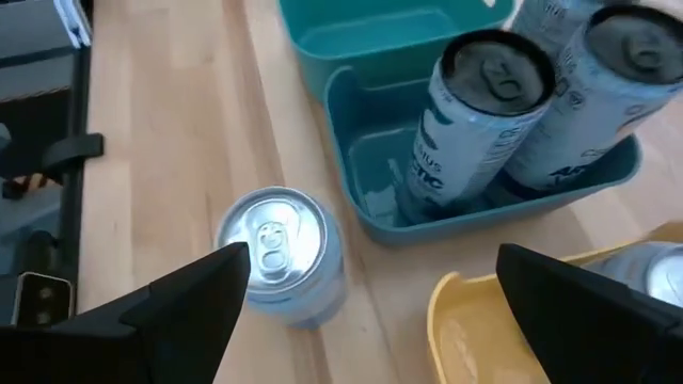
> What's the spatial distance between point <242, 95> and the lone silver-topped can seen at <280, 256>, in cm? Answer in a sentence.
Point <242, 95> and the lone silver-topped can seen at <280, 256> are 25.4 centimeters apart.
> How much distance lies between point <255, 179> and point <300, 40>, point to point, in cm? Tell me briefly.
Straight-line distance, point <255, 179> to point <300, 40>: 17.8 centimeters.
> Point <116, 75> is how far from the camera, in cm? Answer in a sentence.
The depth of point <116, 75> is 38.5 centimeters.
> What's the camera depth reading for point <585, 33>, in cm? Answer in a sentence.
Point <585, 33> appears at a camera distance of 17.3 centimeters.
